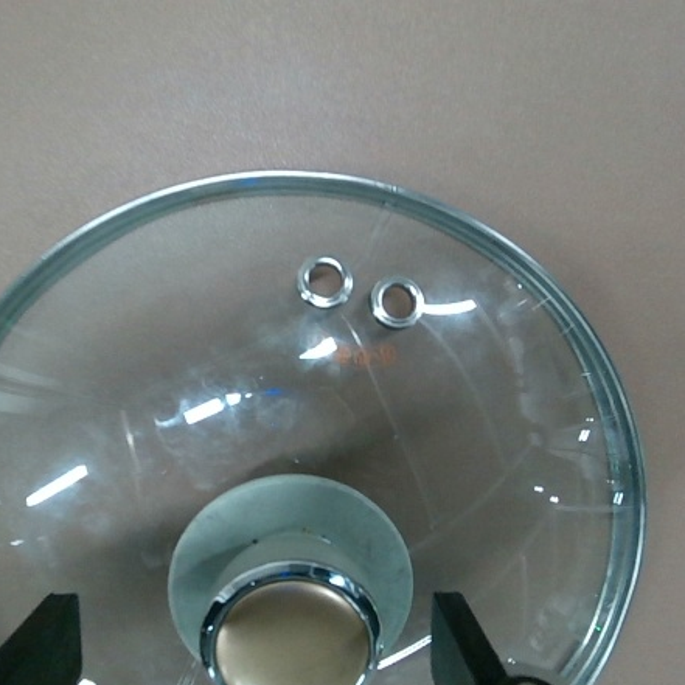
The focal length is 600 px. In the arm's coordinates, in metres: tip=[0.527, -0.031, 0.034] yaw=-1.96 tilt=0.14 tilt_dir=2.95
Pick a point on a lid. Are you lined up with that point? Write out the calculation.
Lid: at (236, 330)
Going straight down, the gripper lands at: (257, 607)
Error right in the picture ≈ -0.005 m
Error up in the picture ≈ 0.070 m
Picture right, in the arm's axes = (cos(yaw), sin(yaw)) = (cos(-1.96), sin(-1.96)) = (-0.379, -0.925)
Picture up, in the arm's axes = (-sin(yaw), cos(yaw)) = (0.925, -0.379)
Move = error right · picture right + error up · picture up = -0.005 · (-0.379, -0.925) + 0.070 · (0.925, -0.379) = (0.067, -0.022) m
Goal = tip + move = (0.527, -0.031) + (0.067, -0.022) = (0.594, -0.053) m
Distance to move = √(0.067² + (-0.022)²) = 0.071 m
Lined up (within 0.02 m)? 0.071 ≥ 0.02, so no
